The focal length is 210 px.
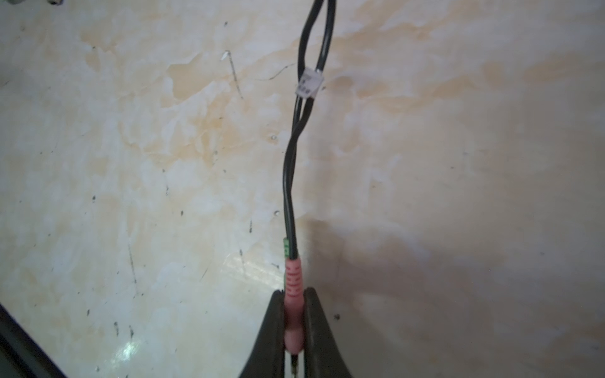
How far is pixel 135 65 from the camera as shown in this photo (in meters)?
0.17

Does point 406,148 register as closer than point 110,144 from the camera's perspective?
Yes

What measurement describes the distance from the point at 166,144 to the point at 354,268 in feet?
0.46

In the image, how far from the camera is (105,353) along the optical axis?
0.472 ft

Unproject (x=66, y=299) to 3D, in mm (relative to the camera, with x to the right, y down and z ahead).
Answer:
(-174, 87, 163)

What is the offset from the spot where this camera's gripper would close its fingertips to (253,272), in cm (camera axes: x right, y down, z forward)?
(-2.1, -0.3, 2.1)

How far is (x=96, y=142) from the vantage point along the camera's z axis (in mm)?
171

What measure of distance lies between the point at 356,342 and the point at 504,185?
87 millimetres

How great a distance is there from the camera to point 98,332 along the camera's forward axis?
5.83 inches

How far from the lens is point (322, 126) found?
0.365 feet

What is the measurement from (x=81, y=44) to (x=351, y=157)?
262 millimetres

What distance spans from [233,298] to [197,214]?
2.01 inches

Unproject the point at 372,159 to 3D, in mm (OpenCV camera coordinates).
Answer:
(38, -9, 101)

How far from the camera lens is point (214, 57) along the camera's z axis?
0.460 ft

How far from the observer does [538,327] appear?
0.08 m

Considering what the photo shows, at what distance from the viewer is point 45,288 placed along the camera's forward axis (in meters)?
0.17

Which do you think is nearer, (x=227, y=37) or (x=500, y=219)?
(x=500, y=219)

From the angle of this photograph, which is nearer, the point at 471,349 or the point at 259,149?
the point at 471,349

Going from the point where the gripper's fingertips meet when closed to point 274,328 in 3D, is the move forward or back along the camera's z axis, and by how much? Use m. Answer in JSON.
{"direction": "back", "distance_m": 0.024}

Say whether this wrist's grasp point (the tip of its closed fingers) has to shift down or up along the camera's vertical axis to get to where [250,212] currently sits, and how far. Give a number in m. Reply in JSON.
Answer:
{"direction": "up", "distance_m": 0.033}

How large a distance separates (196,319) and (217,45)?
16.1 cm

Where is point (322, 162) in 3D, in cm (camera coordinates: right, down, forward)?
(1.5, -0.8, 10.9)

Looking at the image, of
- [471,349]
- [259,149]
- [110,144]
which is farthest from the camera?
[110,144]

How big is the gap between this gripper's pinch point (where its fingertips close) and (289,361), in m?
0.03

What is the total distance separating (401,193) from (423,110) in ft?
0.12

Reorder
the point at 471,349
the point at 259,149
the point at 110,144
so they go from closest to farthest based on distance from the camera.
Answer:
the point at 471,349, the point at 259,149, the point at 110,144

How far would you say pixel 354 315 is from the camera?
0.10 m
